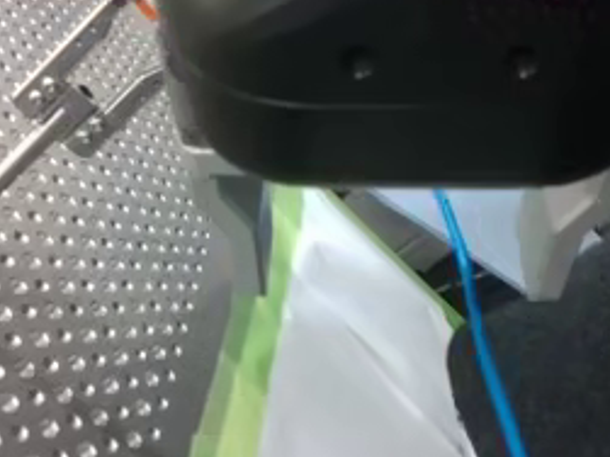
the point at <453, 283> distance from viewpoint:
128.0 centimeters
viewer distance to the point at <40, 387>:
32.7 centimeters
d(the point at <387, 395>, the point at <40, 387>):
35.3 centimeters
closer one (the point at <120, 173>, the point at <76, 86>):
the point at <76, 86>
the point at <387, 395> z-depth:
61.9 centimeters
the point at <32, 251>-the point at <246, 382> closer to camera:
the point at <32, 251>
